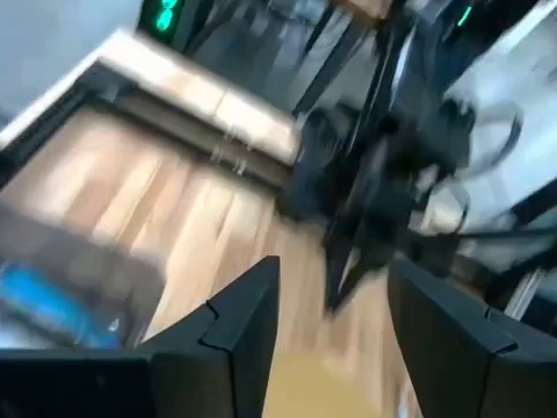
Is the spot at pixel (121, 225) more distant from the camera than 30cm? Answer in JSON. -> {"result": true}
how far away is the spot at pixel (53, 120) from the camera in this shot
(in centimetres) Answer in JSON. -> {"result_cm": 47.2}
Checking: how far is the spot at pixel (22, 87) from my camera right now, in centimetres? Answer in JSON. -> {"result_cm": 156.6}
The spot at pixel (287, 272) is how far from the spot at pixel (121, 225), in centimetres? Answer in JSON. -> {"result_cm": 21.4}
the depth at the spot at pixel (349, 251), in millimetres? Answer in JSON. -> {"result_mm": 365}
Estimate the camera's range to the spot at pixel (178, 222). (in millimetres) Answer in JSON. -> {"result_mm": 481}
